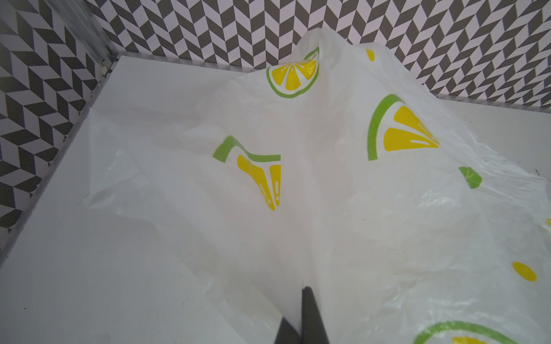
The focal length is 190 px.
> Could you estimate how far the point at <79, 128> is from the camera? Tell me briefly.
Depth: 30.5cm.
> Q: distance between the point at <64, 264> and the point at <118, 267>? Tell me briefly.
About 5.8cm apart.
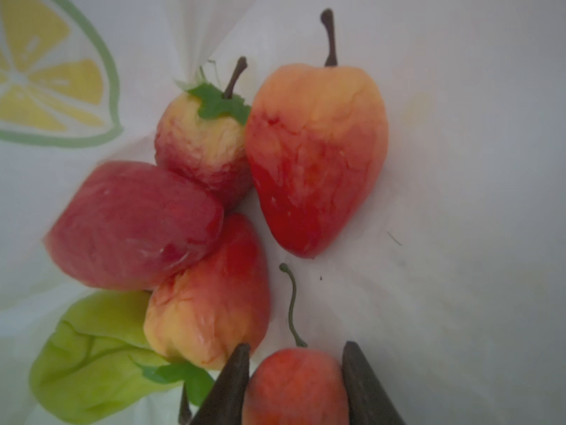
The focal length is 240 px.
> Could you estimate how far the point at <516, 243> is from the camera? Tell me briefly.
Depth: 8.0cm.
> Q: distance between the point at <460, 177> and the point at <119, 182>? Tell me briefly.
About 13.0cm apart.
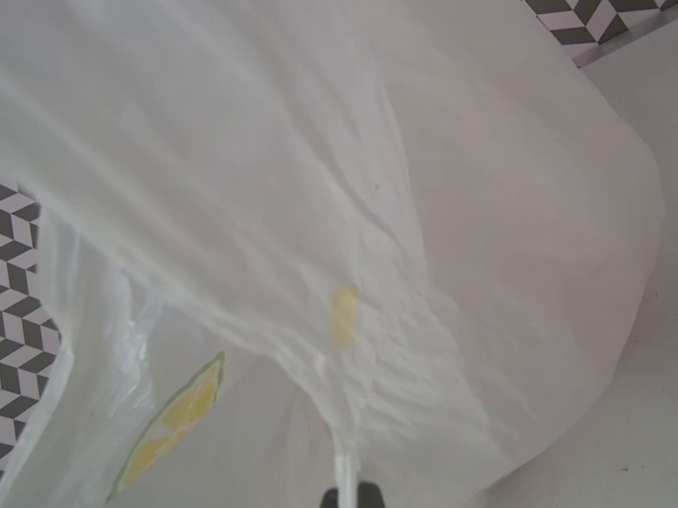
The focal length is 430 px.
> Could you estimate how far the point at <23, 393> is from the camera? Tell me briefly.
Depth: 52.7cm.
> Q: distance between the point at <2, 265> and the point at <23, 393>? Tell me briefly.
About 15.3cm apart.
